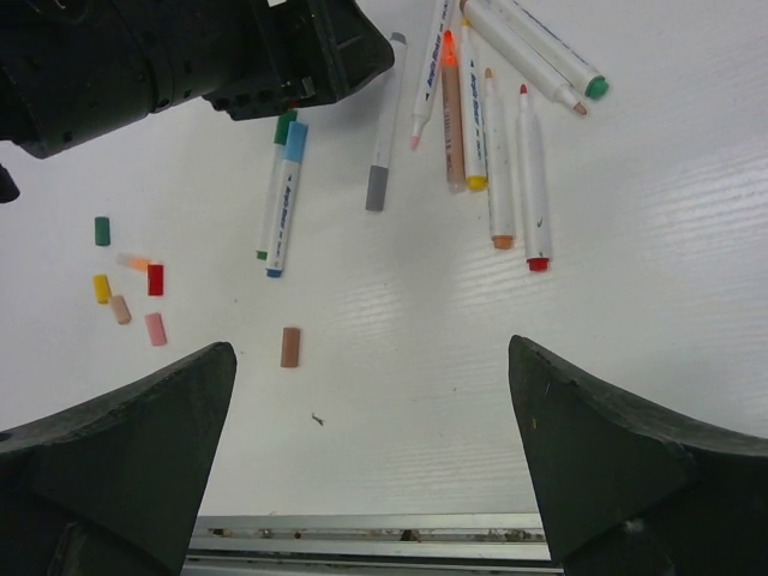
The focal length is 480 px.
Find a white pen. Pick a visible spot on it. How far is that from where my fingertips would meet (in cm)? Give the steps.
Where the fingertips would meet: pixel (369, 352), depth: about 14.9 cm
White pen: pixel (388, 120), depth: about 33.3 cm
Ahead = object depth - fingertip depth = 33.3 - 14.9 = 18.4 cm
Right of the fingertips: about 0.7 cm
Down from the fingertips: about -13.9 cm
Distance = sqrt(ahead^2 + right^2 + down^2) = sqrt(18.4^2 + 0.7^2 + (-13.9)^2) = 23.1 cm
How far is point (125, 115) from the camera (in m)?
0.20
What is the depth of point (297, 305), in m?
0.37
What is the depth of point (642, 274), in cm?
25.2
